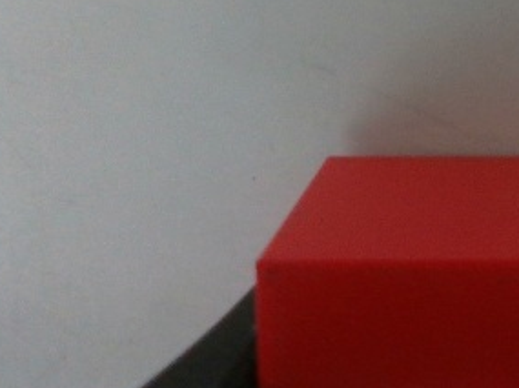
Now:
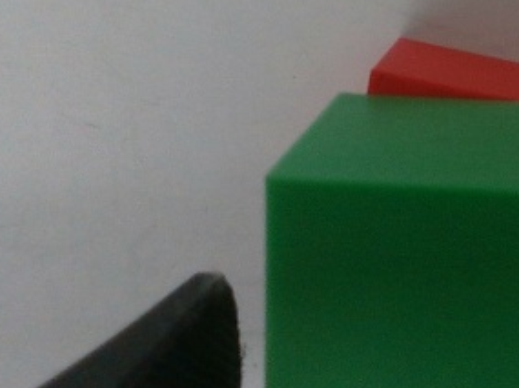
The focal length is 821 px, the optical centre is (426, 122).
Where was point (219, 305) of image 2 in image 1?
on the gripper
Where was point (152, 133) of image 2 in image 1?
[65, 238]
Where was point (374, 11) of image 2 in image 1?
[361, 98]
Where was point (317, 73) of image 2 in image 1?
[283, 174]
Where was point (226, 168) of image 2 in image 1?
[159, 289]
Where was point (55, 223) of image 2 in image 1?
out of view
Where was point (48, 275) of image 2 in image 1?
out of view
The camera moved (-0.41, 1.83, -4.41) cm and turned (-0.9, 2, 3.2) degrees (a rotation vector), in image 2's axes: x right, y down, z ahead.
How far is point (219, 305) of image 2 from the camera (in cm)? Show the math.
In image 1: it moves with the camera, so can't triangulate
Depth by eye ≈ 11.1 cm
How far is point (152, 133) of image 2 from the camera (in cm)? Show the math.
In image 1: (65, 238)
Lens distortion: small
With the camera's turn undone = (65, 238) rotated by (0.9, -2, -3.2) degrees = (38, 248)
Disparity in y = 248 - 133 = 115 px
Pixels from centre = 248 - 122 = 126 px
Depth = (focal length × move down - pixels from centre × move ahead) / disparity = (821 × 1.83 - 126 × (-4.41)) / 115 = (1502.43 - (-555.66)) / 115 = 2058.09 / 115 = 17.9 cm
